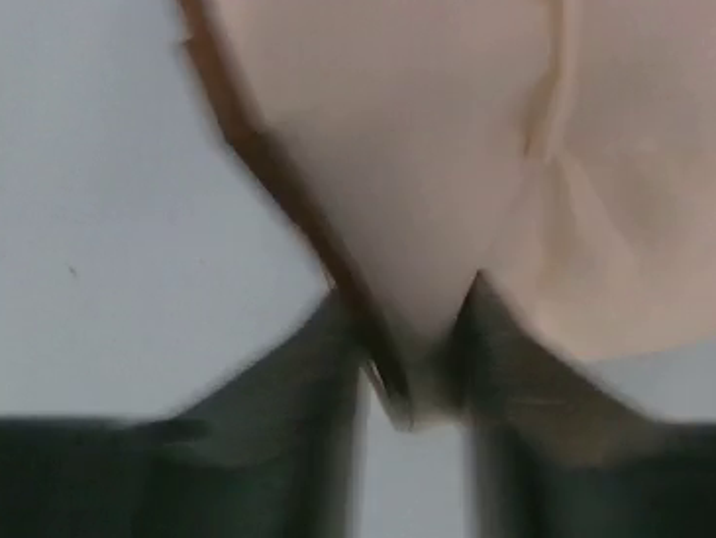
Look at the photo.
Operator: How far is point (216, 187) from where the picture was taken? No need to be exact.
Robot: The distance from the camera to point (216, 187) is 10 in.
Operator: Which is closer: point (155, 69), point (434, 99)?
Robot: Between point (155, 69) and point (434, 99), the one more in the foreground is point (434, 99).
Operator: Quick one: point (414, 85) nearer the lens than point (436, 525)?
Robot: Yes.
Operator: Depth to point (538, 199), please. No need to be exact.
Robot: The distance from the camera to point (538, 199) is 7 in.
